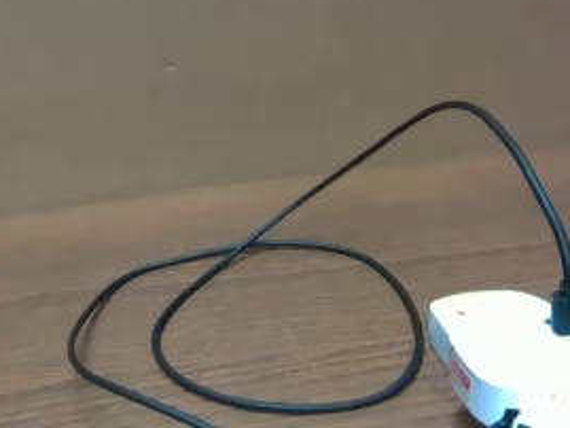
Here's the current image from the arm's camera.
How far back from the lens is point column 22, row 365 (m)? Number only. 0.406
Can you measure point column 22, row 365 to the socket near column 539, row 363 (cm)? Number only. 28.3
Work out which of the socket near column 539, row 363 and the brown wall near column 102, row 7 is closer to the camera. socket
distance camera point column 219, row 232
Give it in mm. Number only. 552
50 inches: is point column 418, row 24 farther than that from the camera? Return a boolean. false
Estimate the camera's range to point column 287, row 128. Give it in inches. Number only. 25.0
